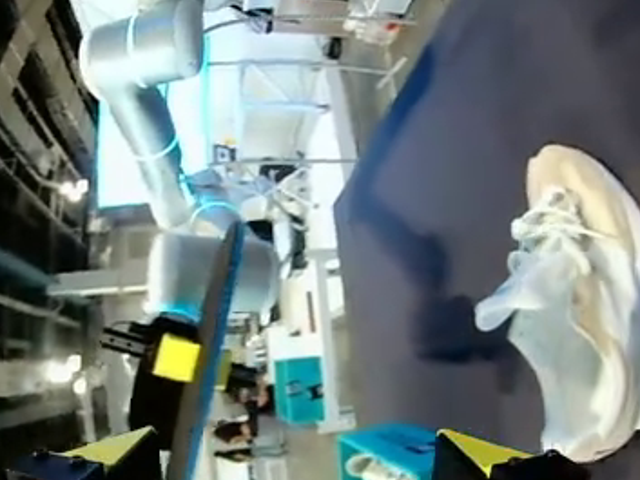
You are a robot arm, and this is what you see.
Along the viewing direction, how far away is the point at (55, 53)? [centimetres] Approximately 476.1 centimetres.
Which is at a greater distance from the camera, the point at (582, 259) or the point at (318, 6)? The point at (318, 6).
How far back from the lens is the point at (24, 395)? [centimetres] Approximately 486.9 centimetres.
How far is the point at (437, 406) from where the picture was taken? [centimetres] Approximately 59.4 centimetres.
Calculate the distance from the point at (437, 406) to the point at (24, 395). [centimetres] Approximately 729.4 centimetres.
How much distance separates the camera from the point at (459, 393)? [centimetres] Approximately 53.3 centimetres.
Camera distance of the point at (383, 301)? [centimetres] Approximately 83.5 centimetres.
